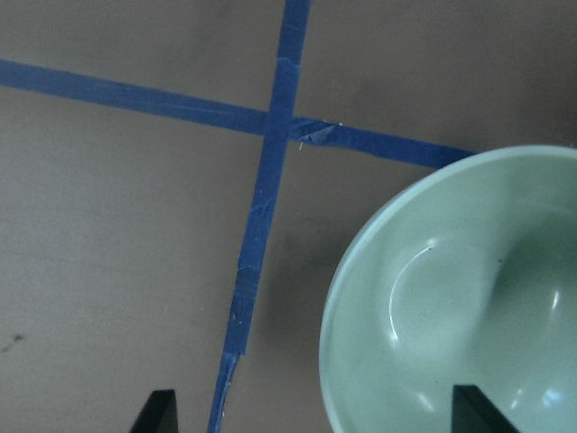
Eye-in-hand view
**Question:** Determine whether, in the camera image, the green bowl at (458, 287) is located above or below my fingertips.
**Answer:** above

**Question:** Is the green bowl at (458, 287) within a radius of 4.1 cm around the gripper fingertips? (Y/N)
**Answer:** N

